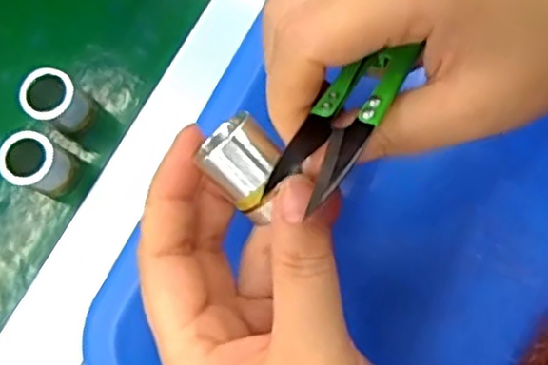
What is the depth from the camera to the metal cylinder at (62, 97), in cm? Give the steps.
Edges: (22, 82), (93, 118)
Actual span across the line of sight: about 3.6 cm
Span in the image = sqrt((93 - 22)^2 + (118 - 82)^2) = 80 px
Focal length: about 660 px
Depth = focal length * actual span / span in the image = 660 * 3.6 / 80 = 29.7 cm
